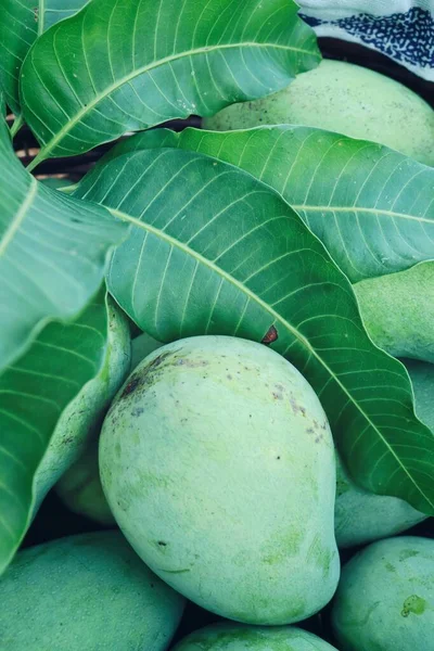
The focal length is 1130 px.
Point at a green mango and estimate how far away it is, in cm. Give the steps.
Location: (226, 477)
Opposite edges: (167, 345), (286, 623)
Apparent size = sqrt((286 - 167)^2 + (623 - 345)^2) = 302 px
Actual size ≈ 11.3 cm
Depth = focal length * actual size / apparent size = 1130 * 11.3 / 302 = 42.3 cm
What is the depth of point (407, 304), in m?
0.519
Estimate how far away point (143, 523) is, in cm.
42.3
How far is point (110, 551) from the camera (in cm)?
47.8
